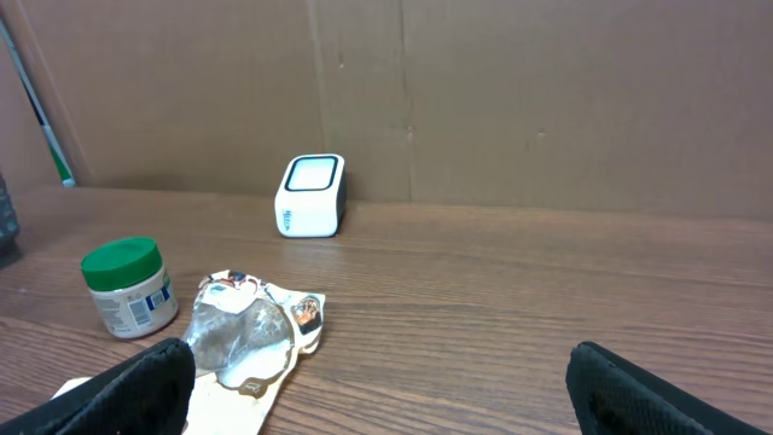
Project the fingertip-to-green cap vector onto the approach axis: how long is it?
0.246 m
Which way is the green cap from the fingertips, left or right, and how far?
left by 0.248 m
